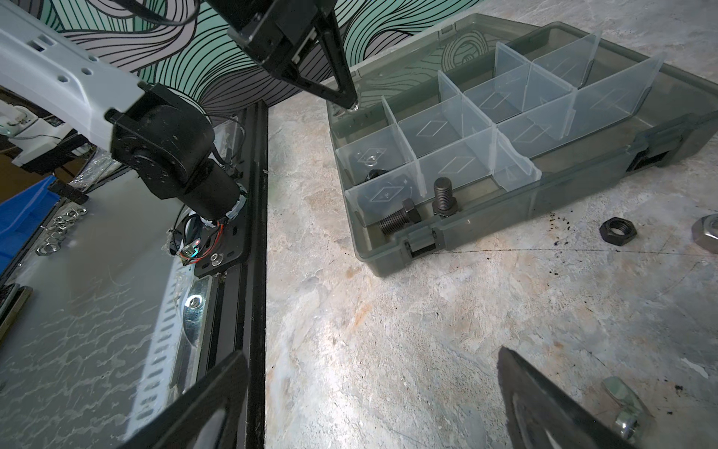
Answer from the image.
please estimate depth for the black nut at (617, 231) It's about 20 centimeters away.
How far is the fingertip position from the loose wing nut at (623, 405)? Approximately 16 centimeters.
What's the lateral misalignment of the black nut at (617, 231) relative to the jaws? 20 centimeters right, more or less.
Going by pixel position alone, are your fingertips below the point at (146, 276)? Yes.
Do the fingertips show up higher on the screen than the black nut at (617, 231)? No.
